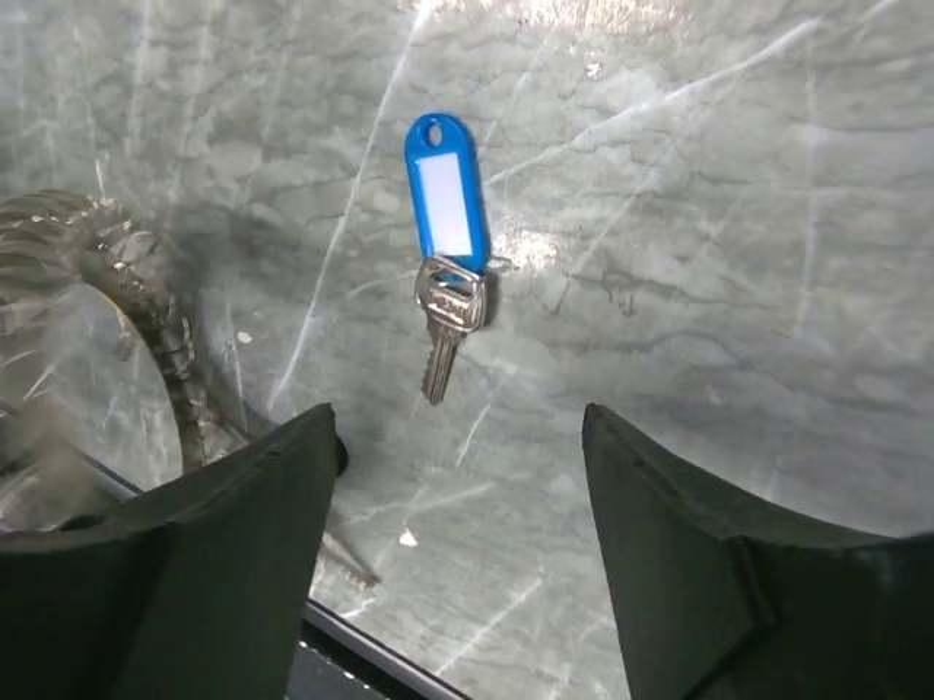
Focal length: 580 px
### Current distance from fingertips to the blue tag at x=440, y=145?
Roughly 3.0 in

